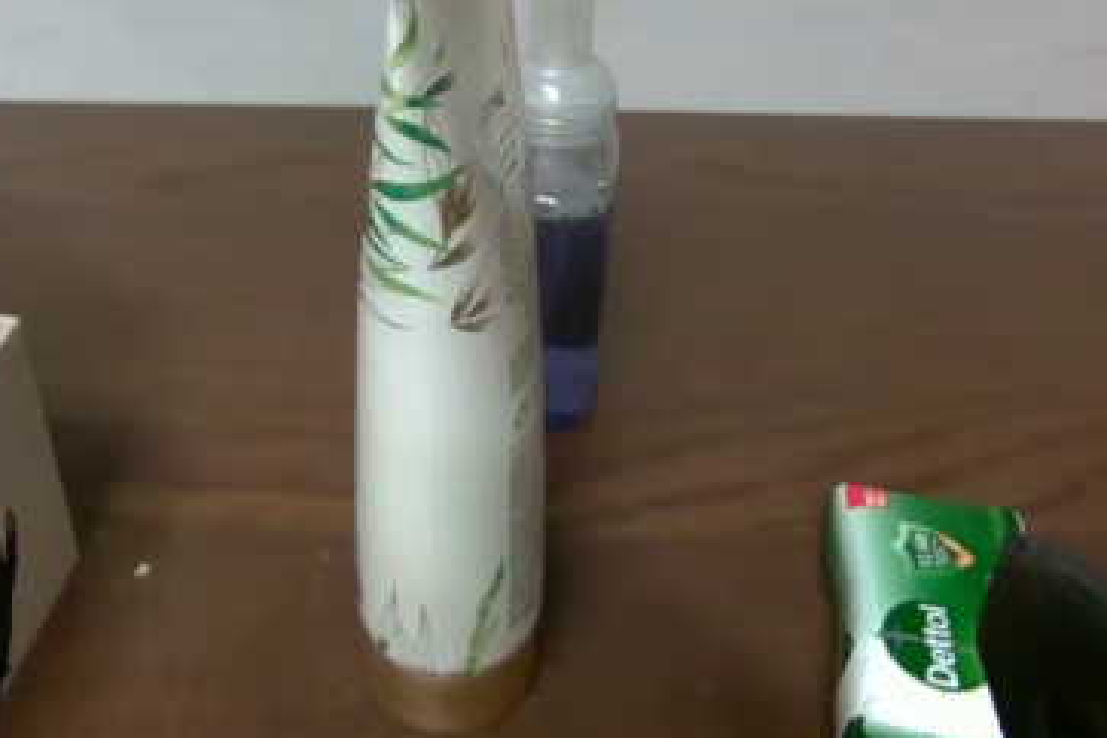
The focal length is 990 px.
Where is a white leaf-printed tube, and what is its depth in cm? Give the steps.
Pixel: (449, 327)
Endpoints: (361, 298), (535, 298)
Apparent span = 535 - 361 = 174 px
True span ~ 3.7 cm
Distance = focal length * true span / apparent span = 990 * 3.7 / 174 = 21.1 cm
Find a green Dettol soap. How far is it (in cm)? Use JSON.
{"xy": [916, 544], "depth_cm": 29.0}
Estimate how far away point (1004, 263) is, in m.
0.481
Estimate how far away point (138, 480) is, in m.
0.336
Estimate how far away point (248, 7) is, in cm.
57.3
